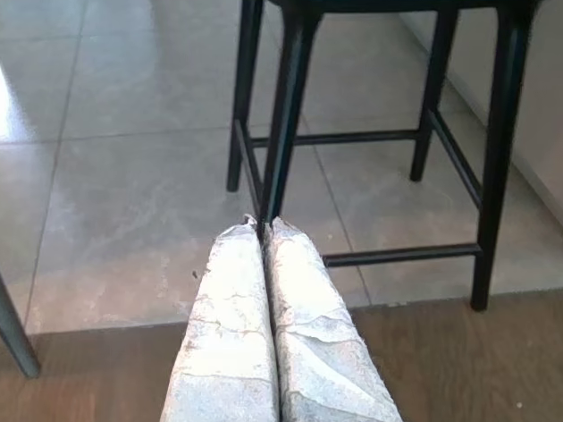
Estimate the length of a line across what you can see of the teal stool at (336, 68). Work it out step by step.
Real size ≈ 45.9 cm
Endpoints: (239, 40), (515, 121)
Size in the image = √((515 − 239)² + (121 − 40)²) = 288 px
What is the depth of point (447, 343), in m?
0.964
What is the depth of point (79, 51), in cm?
177.3
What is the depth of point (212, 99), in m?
1.550
